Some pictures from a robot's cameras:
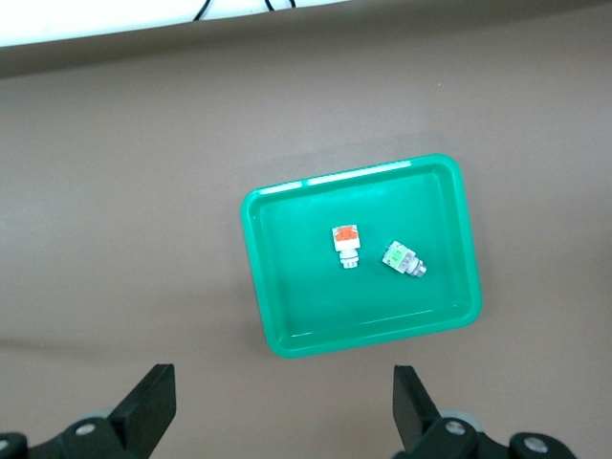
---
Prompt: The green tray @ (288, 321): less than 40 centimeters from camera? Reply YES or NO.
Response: NO.

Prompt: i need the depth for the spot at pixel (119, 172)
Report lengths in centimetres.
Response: Roughly 58.1 centimeters from the viewpoint.

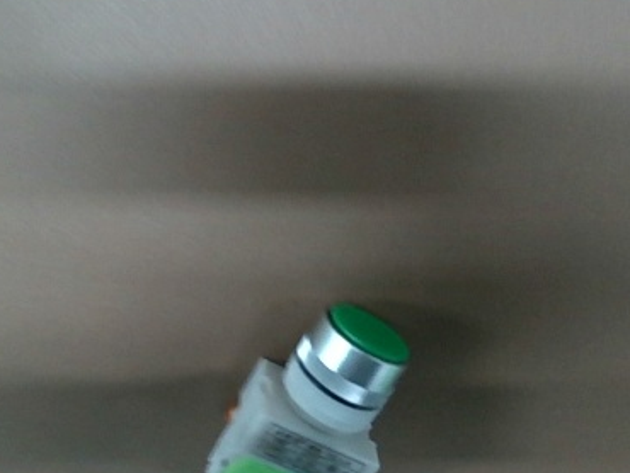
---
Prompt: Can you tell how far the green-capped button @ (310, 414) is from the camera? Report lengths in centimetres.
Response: Around 17.9 centimeters.

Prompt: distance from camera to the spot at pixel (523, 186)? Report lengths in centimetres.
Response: 18.5 centimeters from the camera.

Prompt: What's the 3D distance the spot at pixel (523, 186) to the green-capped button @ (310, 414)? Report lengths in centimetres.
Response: Best guess: 8.6 centimeters.

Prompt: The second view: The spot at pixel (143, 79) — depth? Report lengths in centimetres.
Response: About 16.9 centimeters from the camera.

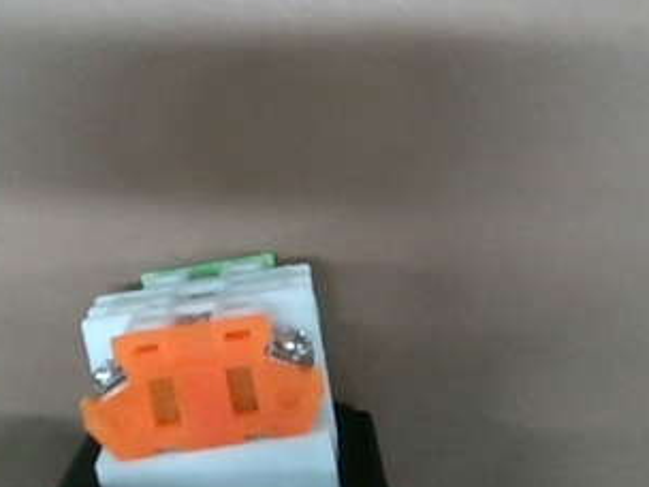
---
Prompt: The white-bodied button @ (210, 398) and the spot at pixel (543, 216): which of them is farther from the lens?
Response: Probably the spot at pixel (543, 216).

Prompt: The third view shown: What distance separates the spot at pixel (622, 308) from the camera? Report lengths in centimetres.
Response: The camera is 15.6 centimeters from the spot at pixel (622, 308).

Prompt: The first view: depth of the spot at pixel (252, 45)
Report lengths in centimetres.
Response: Close to 56.5 centimeters.

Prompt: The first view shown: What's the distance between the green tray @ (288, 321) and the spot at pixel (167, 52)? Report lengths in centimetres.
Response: roughly 46.0 centimeters

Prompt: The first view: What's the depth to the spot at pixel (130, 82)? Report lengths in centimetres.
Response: Somewhere near 57.3 centimeters.

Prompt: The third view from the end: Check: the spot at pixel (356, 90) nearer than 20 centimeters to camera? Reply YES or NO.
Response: NO.

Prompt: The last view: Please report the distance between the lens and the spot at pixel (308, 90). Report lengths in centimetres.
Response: Estimated at 14.1 centimeters.

